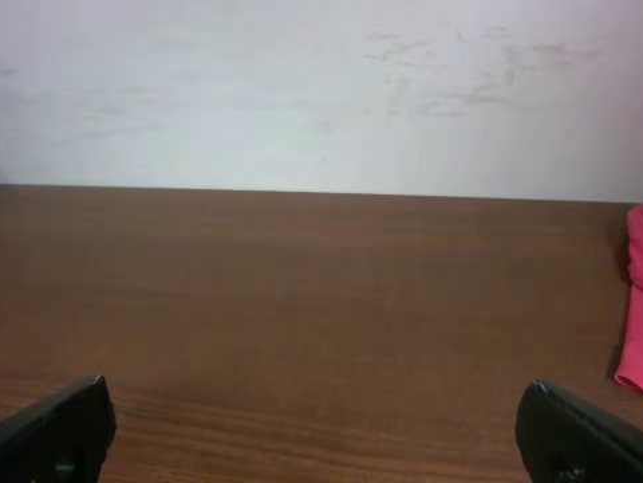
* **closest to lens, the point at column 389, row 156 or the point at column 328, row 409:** point at column 328, row 409
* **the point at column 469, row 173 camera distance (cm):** 59.0
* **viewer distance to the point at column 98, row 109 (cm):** 61.7
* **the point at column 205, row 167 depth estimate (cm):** 63.9
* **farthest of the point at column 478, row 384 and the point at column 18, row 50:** point at column 18, row 50
